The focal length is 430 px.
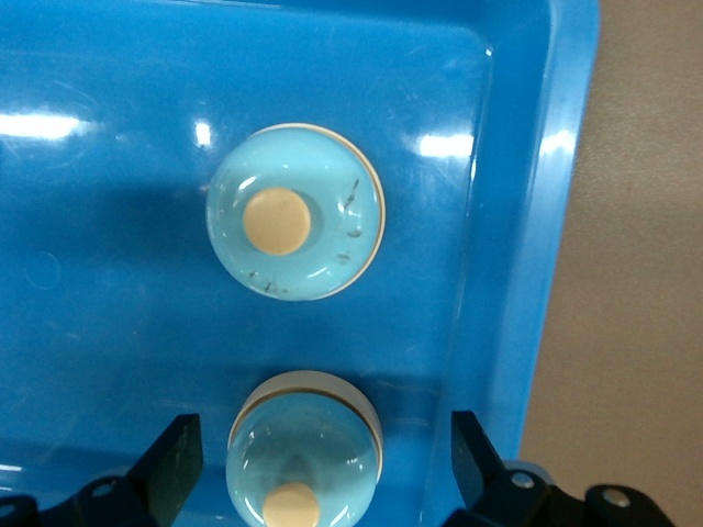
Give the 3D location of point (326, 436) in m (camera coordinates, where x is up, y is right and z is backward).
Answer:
(-0.062, -0.010, -0.153)

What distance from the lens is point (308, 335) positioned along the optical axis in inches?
6.99

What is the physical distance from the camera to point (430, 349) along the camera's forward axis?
0.573ft

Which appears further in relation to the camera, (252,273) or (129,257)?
(129,257)

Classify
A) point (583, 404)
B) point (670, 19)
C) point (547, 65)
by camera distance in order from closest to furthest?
point (547, 65) < point (670, 19) < point (583, 404)

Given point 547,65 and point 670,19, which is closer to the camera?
point 547,65

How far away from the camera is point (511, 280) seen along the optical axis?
14.0 cm

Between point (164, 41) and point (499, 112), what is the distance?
0.127 metres

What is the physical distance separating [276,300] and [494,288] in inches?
3.38

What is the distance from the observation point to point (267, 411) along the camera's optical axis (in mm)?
161

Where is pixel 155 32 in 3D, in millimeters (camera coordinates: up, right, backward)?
(88, -75, -159)

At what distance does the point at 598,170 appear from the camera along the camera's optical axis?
0.161 m

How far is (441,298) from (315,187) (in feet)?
0.235

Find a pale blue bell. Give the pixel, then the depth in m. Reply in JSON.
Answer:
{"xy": [305, 446], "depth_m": 0.150}

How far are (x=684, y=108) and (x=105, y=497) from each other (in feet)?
0.721

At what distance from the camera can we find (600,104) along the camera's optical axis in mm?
156

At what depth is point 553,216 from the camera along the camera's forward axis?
134 millimetres

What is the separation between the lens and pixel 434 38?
15.3 centimetres
